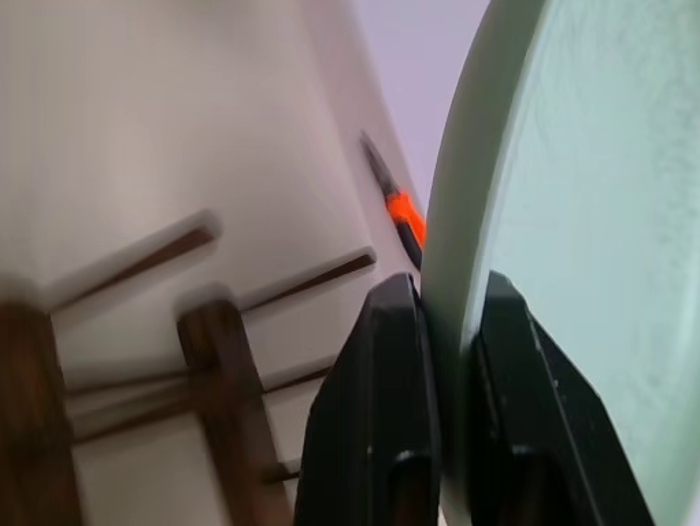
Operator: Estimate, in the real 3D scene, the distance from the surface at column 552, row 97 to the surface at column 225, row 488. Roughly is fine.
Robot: 20cm.
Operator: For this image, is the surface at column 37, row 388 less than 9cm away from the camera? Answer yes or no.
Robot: No.
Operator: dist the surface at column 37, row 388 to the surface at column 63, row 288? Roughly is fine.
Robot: 5cm.
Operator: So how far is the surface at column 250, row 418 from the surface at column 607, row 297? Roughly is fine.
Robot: 16cm.
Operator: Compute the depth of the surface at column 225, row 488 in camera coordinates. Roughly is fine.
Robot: 23cm.
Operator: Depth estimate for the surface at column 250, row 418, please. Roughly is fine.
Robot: 24cm.
